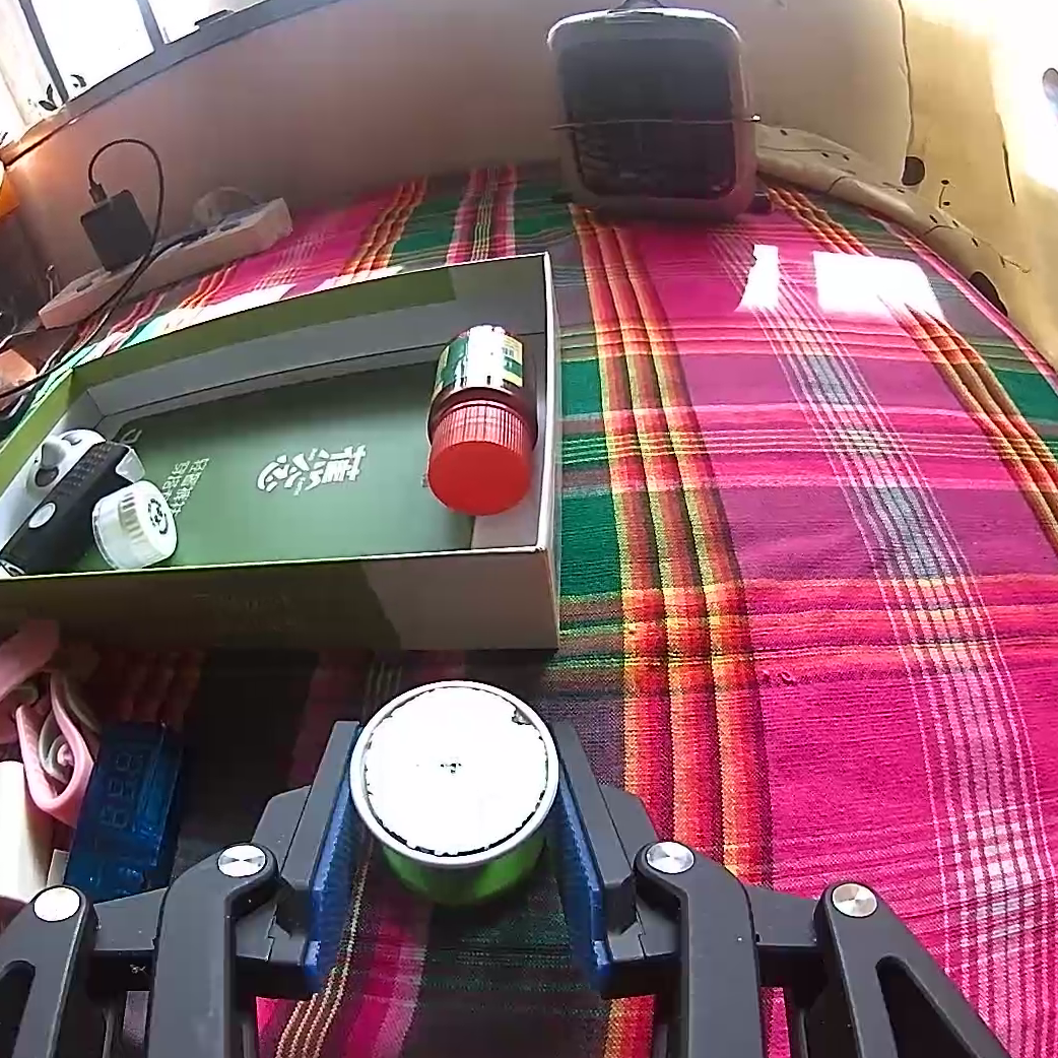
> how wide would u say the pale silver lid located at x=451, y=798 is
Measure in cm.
around 3.4 cm
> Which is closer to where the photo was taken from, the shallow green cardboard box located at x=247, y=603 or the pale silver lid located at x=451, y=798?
the pale silver lid
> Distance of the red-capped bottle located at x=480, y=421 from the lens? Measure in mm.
around 158 mm
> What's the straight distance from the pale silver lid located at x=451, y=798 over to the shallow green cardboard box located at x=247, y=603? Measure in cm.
around 7.7 cm
